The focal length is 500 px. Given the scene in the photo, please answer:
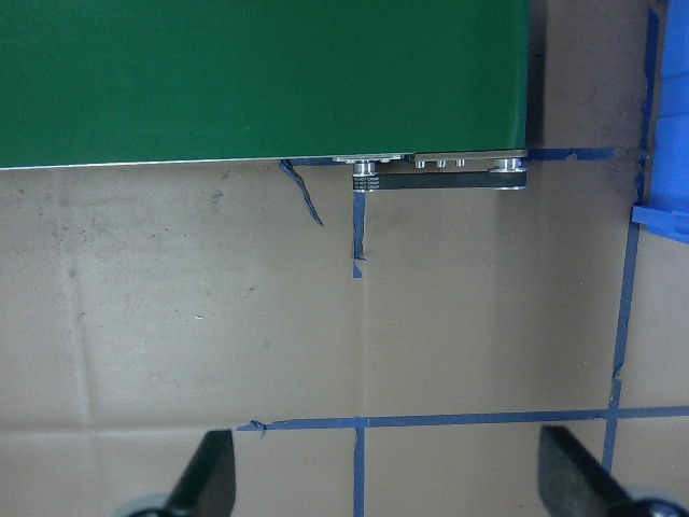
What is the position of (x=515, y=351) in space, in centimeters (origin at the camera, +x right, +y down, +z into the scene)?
(15.3, 8.5, 45.7)

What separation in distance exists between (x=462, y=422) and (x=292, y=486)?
0.567 feet

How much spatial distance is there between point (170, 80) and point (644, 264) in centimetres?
41.6

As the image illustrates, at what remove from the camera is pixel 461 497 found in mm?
486

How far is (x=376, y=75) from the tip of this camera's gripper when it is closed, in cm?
25.6

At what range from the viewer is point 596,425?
0.475m

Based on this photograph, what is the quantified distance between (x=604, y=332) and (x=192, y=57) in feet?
1.351

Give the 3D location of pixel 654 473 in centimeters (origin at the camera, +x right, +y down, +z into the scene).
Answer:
(30.1, 21.0, 48.7)

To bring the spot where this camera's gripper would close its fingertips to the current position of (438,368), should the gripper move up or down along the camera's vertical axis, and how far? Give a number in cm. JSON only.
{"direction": "down", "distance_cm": 4.3}

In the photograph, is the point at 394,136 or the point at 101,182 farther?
the point at 101,182

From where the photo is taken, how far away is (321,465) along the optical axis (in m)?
0.475

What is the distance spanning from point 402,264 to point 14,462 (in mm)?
406

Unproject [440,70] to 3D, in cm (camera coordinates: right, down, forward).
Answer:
(6.4, -12.8, 34.0)

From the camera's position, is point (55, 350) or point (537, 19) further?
point (55, 350)

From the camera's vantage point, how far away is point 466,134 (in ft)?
1.143

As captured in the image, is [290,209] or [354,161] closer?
[354,161]

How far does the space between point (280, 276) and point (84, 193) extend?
0.577 feet

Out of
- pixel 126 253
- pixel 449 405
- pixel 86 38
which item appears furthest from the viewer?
pixel 449 405

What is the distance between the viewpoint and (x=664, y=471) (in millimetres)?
487

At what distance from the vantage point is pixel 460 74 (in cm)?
34.1

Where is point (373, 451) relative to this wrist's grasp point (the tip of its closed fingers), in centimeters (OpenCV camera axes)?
(1.3, 12.5, 31.3)

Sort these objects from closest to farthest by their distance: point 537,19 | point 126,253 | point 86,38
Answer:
1. point 86,38
2. point 537,19
3. point 126,253

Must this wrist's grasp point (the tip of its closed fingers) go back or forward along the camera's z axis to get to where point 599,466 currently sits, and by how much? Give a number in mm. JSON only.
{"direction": "back", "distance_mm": 40}

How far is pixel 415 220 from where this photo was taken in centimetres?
42.9

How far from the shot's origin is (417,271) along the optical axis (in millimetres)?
439

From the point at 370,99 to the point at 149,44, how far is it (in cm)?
15.2

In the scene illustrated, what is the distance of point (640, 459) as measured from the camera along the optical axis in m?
0.483
